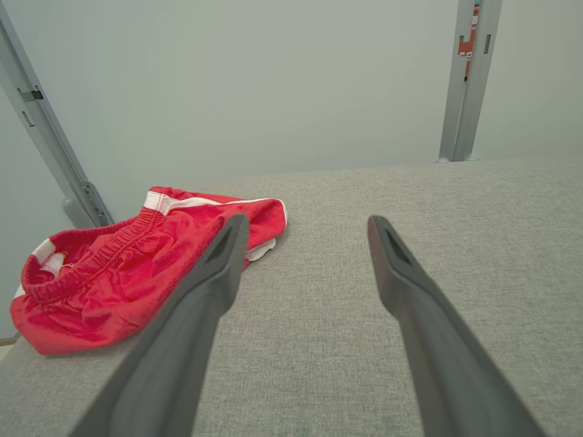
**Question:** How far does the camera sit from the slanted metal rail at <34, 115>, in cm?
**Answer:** ~67.8 cm

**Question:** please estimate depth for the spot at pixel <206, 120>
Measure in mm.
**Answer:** ~705 mm

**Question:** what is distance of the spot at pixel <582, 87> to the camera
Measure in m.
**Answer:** ~0.575 m

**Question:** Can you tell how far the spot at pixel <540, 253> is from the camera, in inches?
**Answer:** ~9.4 in

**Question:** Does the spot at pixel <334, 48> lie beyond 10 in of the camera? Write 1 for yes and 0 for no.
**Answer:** 1

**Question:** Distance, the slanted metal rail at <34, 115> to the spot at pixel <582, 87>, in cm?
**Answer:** ~122.3 cm

